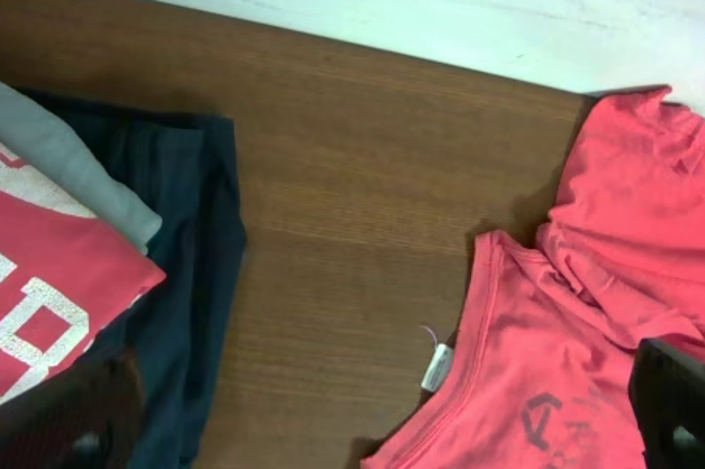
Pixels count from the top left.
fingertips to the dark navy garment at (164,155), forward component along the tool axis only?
194 millimeters

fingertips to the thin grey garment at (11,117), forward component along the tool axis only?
164 millimeters

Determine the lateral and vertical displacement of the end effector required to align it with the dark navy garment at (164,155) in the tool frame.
128 millimeters left and 36 millimeters down

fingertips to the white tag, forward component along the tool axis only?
189 millimeters

